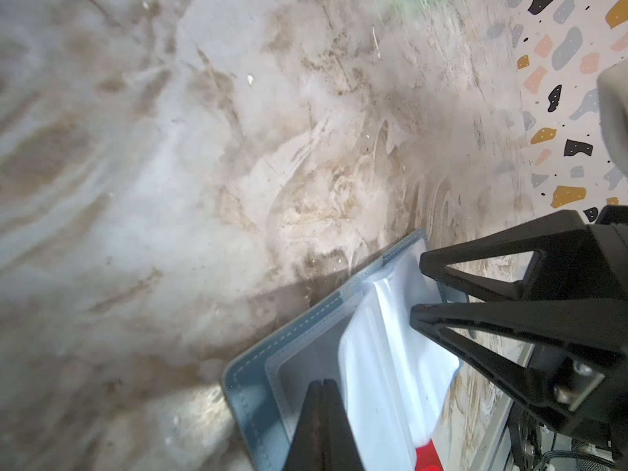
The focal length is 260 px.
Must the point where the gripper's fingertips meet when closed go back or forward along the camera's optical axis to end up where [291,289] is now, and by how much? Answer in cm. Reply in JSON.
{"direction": "forward", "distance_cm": 1.7}

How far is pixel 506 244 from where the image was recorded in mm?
141

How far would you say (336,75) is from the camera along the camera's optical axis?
0.478 feet

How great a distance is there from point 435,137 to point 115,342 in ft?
0.785

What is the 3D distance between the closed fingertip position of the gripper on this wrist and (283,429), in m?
0.022

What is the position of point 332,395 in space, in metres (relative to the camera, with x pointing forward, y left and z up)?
(0.083, -0.006, -0.048)

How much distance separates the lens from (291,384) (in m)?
0.103

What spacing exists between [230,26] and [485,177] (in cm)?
30.2

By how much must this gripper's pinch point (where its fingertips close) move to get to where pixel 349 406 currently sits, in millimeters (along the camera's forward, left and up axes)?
(21, -13, -18)

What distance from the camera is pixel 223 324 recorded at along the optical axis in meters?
0.091

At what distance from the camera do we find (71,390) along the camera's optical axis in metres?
0.066

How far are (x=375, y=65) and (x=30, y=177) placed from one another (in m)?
0.175

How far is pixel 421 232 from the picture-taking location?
0.189m

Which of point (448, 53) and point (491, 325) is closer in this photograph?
point (491, 325)

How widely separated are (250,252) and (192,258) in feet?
0.067

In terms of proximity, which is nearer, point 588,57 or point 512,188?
point 512,188

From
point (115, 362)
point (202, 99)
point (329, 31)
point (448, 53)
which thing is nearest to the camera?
point (115, 362)

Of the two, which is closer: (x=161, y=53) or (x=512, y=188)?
(x=161, y=53)

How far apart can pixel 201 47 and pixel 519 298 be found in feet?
0.667

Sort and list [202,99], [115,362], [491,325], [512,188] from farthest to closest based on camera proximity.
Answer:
1. [512,188]
2. [491,325]
3. [202,99]
4. [115,362]

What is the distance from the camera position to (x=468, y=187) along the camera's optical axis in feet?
0.860

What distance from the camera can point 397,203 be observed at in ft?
0.568

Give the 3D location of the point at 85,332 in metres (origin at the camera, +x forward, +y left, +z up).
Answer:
(0.069, 0.058, -0.023)

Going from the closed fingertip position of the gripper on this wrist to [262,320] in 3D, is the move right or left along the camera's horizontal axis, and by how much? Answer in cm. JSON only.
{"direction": "left", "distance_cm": 2.3}

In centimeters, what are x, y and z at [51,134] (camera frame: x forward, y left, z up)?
(6.9, 6.6, 2.4)

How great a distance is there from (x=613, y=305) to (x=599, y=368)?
24mm

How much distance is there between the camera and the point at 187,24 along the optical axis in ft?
0.312
